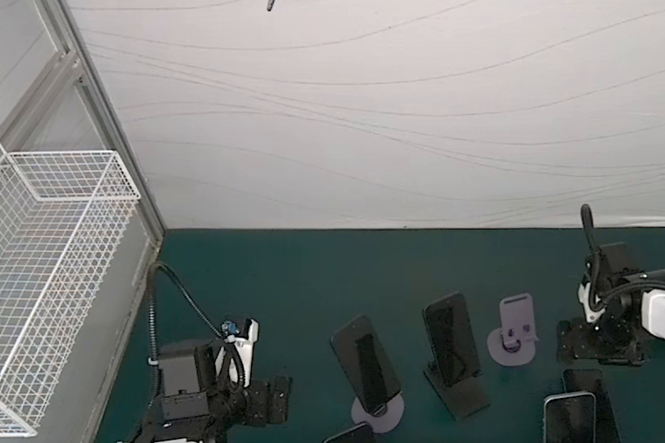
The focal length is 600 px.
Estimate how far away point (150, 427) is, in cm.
63.9
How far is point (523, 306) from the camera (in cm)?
99.0
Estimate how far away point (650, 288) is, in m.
0.70
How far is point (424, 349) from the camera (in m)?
0.92
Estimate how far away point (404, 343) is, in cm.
91.8
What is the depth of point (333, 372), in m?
0.88
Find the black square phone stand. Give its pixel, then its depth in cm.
(463, 392), 99.3 cm
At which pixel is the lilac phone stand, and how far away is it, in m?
(514, 343), 1.007 m
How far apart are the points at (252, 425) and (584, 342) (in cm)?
49.0
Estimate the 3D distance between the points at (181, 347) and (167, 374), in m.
0.04
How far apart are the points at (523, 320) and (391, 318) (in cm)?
23.6
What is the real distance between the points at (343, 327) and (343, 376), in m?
0.07
